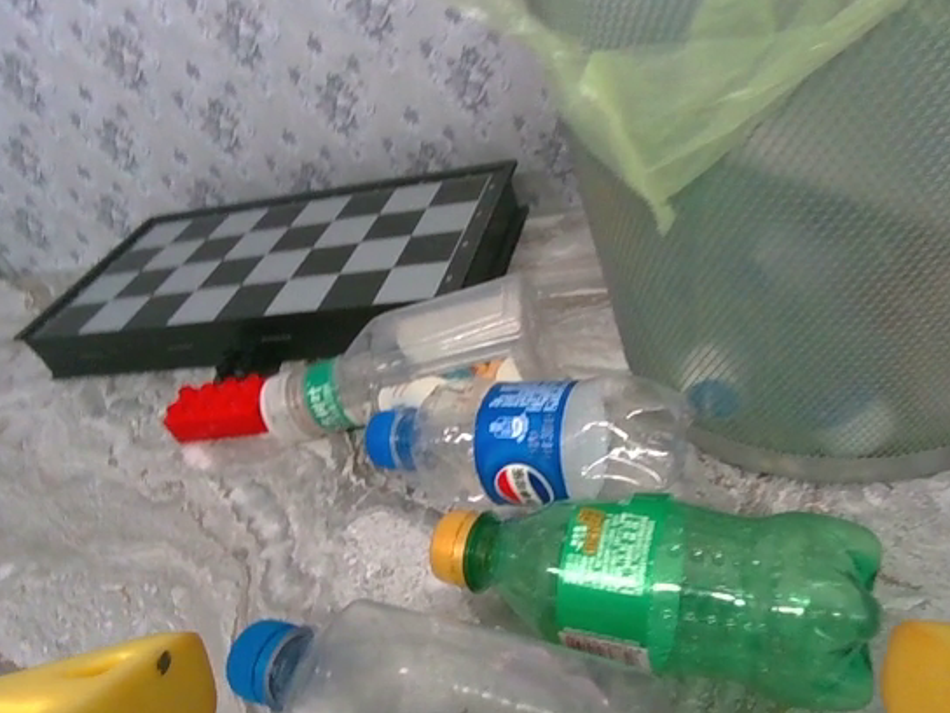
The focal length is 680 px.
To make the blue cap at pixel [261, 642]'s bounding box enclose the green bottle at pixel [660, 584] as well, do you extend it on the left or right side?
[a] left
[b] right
[b]
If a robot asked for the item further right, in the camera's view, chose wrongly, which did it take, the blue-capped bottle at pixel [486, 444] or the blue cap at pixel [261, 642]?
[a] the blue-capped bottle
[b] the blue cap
[b]
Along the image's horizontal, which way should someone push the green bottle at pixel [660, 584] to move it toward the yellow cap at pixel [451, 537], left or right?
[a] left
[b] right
[a]
